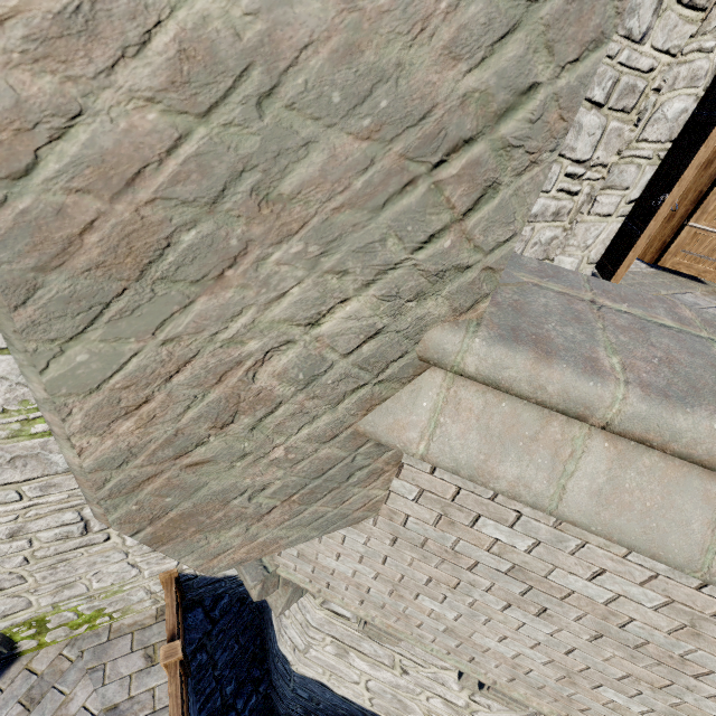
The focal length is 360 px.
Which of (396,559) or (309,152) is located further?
(396,559)

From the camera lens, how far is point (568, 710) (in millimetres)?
2340

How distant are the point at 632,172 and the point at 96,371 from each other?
4.89 m

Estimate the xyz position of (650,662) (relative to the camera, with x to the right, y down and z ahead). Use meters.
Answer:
(1.44, 1.50, 1.76)

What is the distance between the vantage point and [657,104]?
3.45 m

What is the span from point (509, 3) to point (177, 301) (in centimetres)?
83

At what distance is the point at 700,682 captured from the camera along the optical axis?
1.70 m

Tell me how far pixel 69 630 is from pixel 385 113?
7.95 m

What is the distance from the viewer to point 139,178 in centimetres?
59

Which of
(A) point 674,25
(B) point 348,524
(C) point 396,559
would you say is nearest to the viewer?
(B) point 348,524

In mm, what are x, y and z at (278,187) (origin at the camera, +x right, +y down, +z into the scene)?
(-152, -323, 679)

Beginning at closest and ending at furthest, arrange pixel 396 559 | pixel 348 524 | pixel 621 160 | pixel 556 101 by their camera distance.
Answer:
pixel 556 101, pixel 348 524, pixel 396 559, pixel 621 160

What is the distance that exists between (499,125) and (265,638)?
1095cm

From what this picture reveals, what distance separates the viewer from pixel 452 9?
612mm

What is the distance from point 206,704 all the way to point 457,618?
8266 mm

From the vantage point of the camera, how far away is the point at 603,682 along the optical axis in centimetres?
201

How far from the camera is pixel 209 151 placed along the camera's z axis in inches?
23.6

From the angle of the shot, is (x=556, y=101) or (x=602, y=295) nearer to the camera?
(x=556, y=101)

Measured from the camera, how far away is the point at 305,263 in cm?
80

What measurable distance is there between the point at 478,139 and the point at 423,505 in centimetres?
153

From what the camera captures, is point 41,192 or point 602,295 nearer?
point 41,192

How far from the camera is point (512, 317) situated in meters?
1.24

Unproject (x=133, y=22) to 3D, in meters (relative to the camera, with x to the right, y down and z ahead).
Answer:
(-0.30, -0.45, 0.48)
